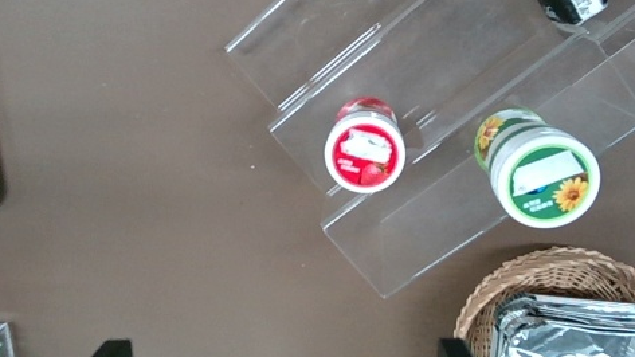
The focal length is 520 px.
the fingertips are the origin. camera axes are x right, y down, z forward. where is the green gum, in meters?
[0.130, -0.050, 0.124]
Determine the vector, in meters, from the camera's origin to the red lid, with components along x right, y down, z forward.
[0.029, -0.013, 0.350]
